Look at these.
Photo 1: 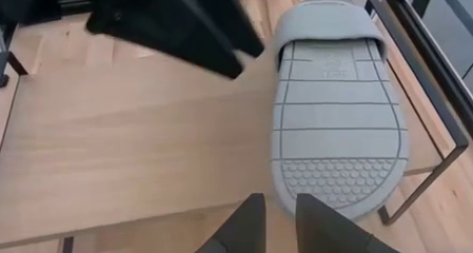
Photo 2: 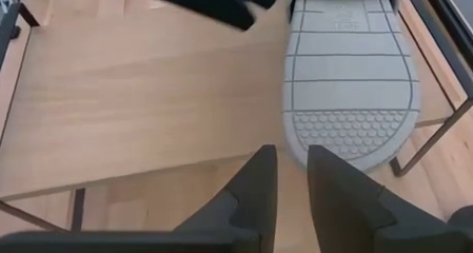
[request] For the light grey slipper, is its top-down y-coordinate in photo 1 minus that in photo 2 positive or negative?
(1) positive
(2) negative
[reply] 1
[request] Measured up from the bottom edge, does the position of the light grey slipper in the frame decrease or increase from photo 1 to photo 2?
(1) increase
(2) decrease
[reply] 1
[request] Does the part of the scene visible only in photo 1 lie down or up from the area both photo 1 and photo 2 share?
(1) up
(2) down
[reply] 1
